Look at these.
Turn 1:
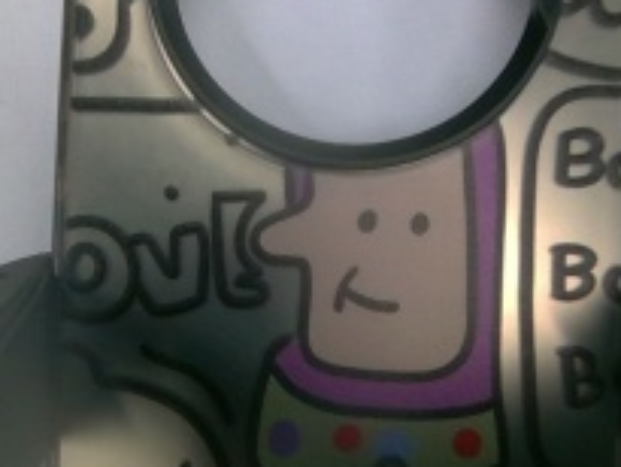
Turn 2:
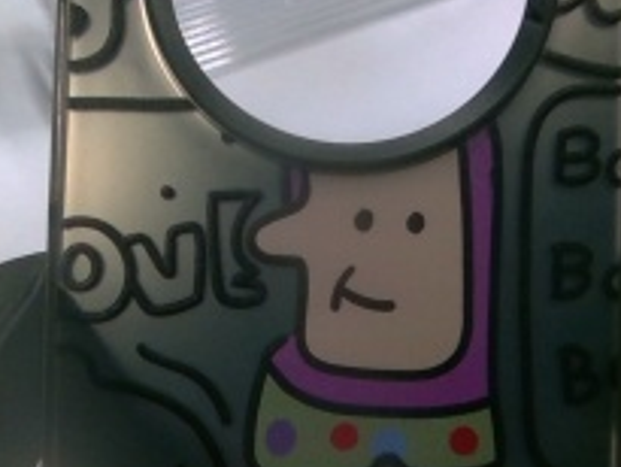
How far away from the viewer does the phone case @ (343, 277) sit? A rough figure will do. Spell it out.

seventy-seven millimetres

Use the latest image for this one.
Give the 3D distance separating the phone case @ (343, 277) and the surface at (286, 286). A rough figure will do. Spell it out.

seven millimetres

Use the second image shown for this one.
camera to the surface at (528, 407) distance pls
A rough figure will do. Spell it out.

seventy-seven millimetres

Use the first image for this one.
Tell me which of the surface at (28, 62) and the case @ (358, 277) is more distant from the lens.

the surface at (28, 62)

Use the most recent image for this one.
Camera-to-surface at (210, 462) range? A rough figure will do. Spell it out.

seventy-six millimetres

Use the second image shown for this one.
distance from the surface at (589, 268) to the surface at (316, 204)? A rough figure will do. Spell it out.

thirty-three millimetres

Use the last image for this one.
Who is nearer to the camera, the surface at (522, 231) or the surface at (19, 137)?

the surface at (522, 231)

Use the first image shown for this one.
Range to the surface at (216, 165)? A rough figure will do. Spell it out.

seventy-eight millimetres

